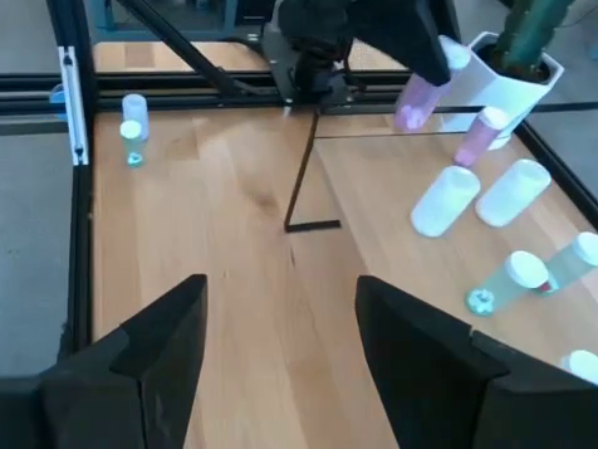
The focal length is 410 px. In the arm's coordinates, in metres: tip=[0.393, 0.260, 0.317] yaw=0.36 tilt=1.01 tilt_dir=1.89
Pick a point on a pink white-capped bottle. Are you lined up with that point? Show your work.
Pink white-capped bottle: pixel (418, 98)
Spot straight below the gripper: below the image
Gap right in the image ≈ 0.114 m
Gap up in the image ≈ 0.194 m
Image right, in the arm's axes = (cos(yaw), sin(yaw)) = (cos(0.36), sin(0.36)) = (0.936, 0.352)
Image up, in the arm's axes = (-sin(yaw), cos(yaw)) = (-0.352, 0.936)
Move = gap right × image right + gap up × image up = 0.114 × (0.936, 0.352) + 0.194 × (-0.352, 0.936) = (0.038, 0.222) m
Goal = tip + move = (0.393, 0.260) + (0.038, 0.222) = (0.431, 0.482) m
Distance to move = √(0.038² + 0.222²) = 0.225 m
Lined up (within 0.02 m)? 0.225 ≥ 0.02, so no
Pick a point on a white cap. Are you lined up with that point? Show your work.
White cap: pixel (524, 267)
Spot straight below the gripper: below the image
Gap right in the image ≈ 0.191 m
Gap up in the image ≈ 0.096 m
Image right, in the arm's axes = (cos(yaw), sin(yaw)) = (cos(0.36), sin(0.36)) = (0.936, 0.352)
Image up, in the arm's axes = (-sin(yaw), cos(yaw)) = (-0.352, 0.936)
Move = gap right × image right + gap up × image up = 0.191 × (0.936, 0.352) + 0.096 × (-0.352, 0.936) = (0.145, 0.157) m
Goal = tip + move = (0.393, 0.260) + (0.145, 0.157) = (0.538, 0.417) m
Distance to move = √(0.145² + 0.157²) = 0.214 m
Lined up (within 0.02 m)? 0.214 ≥ 0.02, so no
